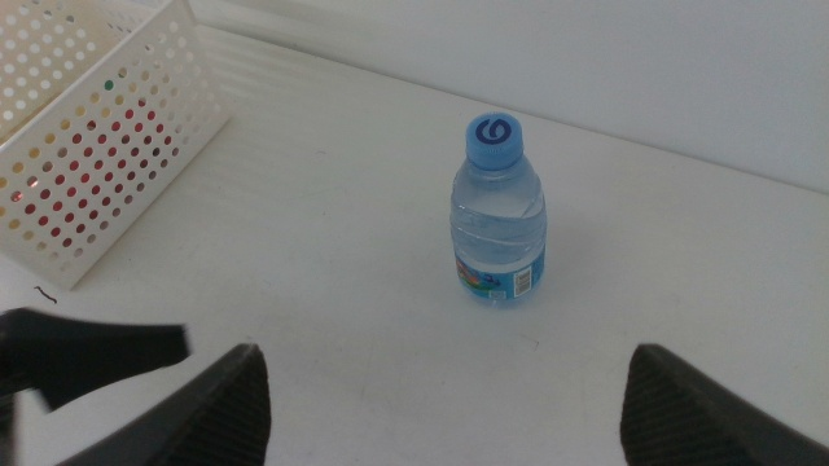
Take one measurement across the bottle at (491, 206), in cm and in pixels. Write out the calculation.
Physical size ≈ 5.7 cm
Endpoints: (451, 206), (544, 206)
Apparent size = 544 − 451 = 93 px
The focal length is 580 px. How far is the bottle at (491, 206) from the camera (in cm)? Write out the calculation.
Distance = focal length × physical size ÷ apparent size = 580 × 5.7 ÷ 93 = 35.5 cm
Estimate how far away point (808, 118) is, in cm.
43.0
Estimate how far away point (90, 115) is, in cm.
45.2
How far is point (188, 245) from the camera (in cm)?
51.1
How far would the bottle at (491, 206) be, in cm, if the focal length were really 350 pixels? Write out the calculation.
Distance = focal length × physical size ÷ apparent size = 350 × 5.7 ÷ 93 = 21.5 cm
